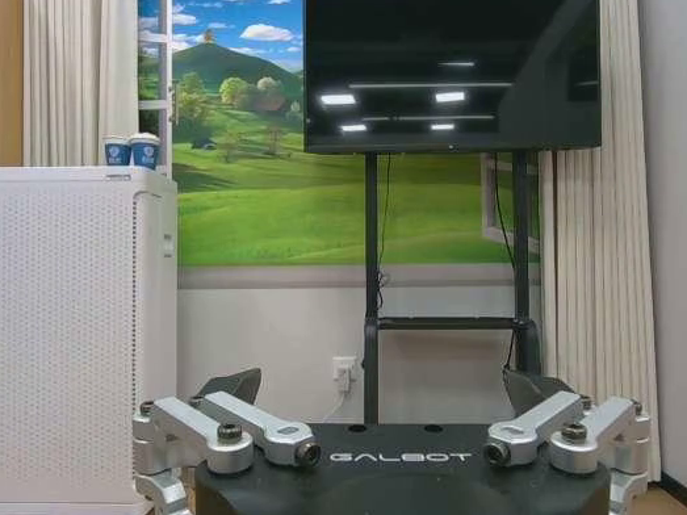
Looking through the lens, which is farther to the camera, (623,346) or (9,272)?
(623,346)

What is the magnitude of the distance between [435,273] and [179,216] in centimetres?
98.8

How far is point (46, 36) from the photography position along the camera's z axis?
1.85m

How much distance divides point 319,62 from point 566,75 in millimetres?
801

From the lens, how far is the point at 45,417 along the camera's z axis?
147.6cm

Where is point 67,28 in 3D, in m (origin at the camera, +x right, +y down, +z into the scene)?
(-0.981, -0.817, 1.845)

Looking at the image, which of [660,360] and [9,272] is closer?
[9,272]

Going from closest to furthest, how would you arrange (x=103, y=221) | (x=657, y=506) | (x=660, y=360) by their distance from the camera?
(x=103, y=221), (x=657, y=506), (x=660, y=360)

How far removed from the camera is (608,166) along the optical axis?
173.5 centimetres

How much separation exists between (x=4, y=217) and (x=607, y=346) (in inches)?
76.29

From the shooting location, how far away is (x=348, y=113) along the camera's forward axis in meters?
1.69

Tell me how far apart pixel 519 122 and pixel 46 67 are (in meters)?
1.66

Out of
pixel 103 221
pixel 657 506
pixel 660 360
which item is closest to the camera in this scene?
pixel 103 221

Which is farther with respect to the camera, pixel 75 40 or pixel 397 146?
pixel 75 40

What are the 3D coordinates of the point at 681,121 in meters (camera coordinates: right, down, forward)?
(1.073, -0.433, 1.589)

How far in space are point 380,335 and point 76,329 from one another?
100.2 cm

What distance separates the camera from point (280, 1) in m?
1.95

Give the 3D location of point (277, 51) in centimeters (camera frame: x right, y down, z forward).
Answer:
(-24.7, -77.8, 194.8)

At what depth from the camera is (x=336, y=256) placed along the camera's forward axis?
6.312ft

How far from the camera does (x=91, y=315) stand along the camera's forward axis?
1.47 m

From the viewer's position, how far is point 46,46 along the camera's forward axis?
184.9 centimetres

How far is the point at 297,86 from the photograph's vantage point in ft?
6.37

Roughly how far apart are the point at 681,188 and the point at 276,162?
1.38 meters
